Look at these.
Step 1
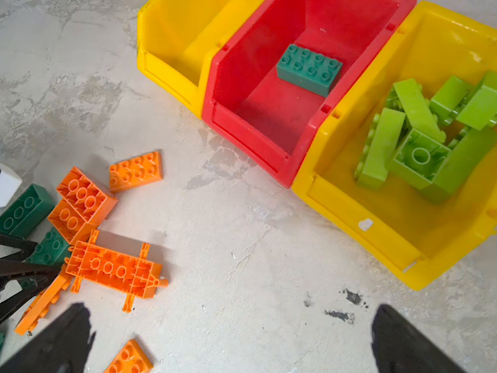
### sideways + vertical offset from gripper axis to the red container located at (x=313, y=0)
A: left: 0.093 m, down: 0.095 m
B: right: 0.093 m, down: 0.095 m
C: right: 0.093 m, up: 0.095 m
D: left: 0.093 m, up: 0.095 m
C: right: 0.093 m, up: 0.095 m

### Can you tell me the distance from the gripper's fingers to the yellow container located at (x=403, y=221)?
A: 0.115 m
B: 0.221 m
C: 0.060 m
B: 0.221 m

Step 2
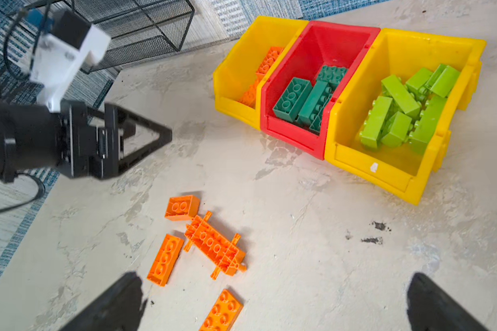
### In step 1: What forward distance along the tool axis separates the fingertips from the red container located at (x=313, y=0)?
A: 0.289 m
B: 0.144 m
A: 0.289 m

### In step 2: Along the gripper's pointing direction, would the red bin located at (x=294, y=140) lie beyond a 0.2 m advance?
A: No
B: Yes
B: Yes

